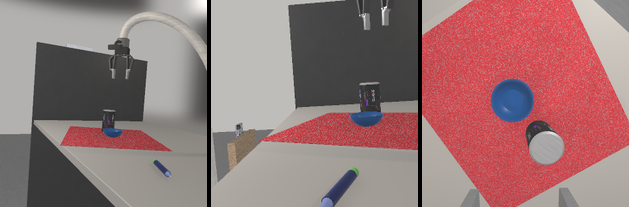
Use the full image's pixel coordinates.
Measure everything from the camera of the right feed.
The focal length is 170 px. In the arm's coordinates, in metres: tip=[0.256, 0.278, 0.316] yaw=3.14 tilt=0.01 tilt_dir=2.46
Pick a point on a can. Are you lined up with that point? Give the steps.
Can: at (544, 143)
Where the gripper would land: (517, 126)
Offset right in the picture ≈ 0.048 m
Offset up in the picture ≈ -0.006 m
Picture right, in the arm's axes = (cos(yaw), sin(yaw)) = (cos(3.14), sin(3.14)) = (-1.000, 0.002)
Picture up, in the arm's axes = (-sin(yaw), cos(yaw)) = (-0.002, -1.000)
Move = offset right × picture right + offset up × picture up = 0.048 × (-1.000, 0.002) + (-0.006) × (-0.002, -1.000) = (-0.048, 0.006) m
Goal = tip + move = (0.256, 0.278) + (-0.048, 0.006) = (0.208, 0.284) m
Distance to move = √((-0.048)² + 0.006²) = 0.048 m
Lined up (within 0.02 m)? 0.048 ≥ 0.02, so no
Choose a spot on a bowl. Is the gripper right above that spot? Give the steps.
Bowl: at (512, 100)
Where the gripper would land: (517, 126)
Offset right in the picture ≈ -0.011 m
Offset up in the picture ≈ 0.066 m
Picture right, in the arm's axes = (cos(yaw), sin(yaw)) = (cos(3.14), sin(3.14)) = (-1.000, 0.002)
Picture up, in the arm's axes = (-sin(yaw), cos(yaw)) = (-0.002, -1.000)
Move = offset right × picture right + offset up × picture up = -0.011 × (-1.000, 0.002) + 0.066 × (-0.002, -1.000) = (0.011, -0.066) m
Goal = tip + move = (0.256, 0.278) + (0.011, -0.066) = (0.267, 0.212) m
Distance to move = √(0.011² + (-0.066)²) = 0.067 m
Lined up (within 0.02 m)? 0.067 ≥ 0.02, so no
